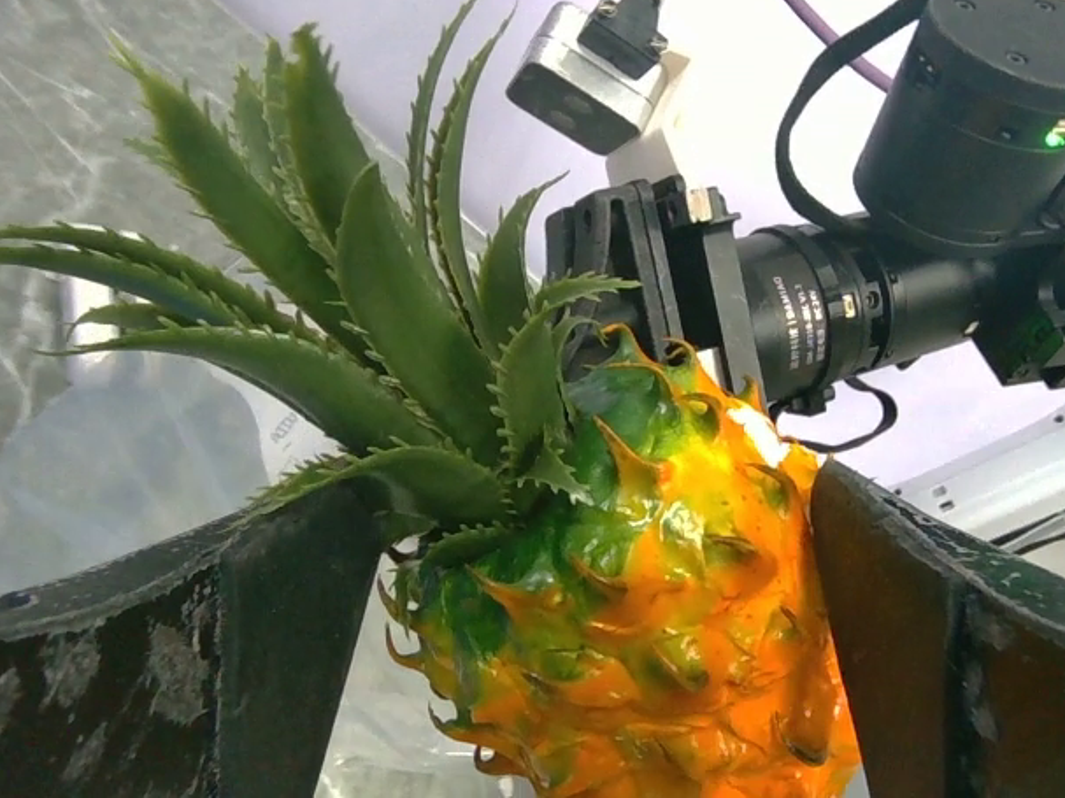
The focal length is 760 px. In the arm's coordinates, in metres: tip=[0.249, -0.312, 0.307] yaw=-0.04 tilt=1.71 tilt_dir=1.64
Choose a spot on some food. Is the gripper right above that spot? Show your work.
Food: at (604, 600)
Spot straight below the gripper: (595, 470)
Offset right in the picture ≈ -0.005 m
Offset up in the picture ≈ -0.037 m
Picture right, in the arm's axes = (cos(yaw), sin(yaw)) = (cos(-0.04), sin(-0.04)) = (0.999, -0.040)
Picture up, in the arm's axes = (-sin(yaw), cos(yaw)) = (0.040, 0.999)
Move = offset right · picture right + offset up · picture up = -0.005 · (0.999, -0.040) + (-0.037) · (0.040, 0.999) = (-0.006, -0.037) m
Target = tip + move = (0.249, -0.312) + (-0.006, -0.037) = (0.243, -0.349) m
Length of the move = √((-0.006)² + (-0.037)²) = 0.037 m
Lined up (within 0.02 m)? 0.037 ≥ 0.02, so no
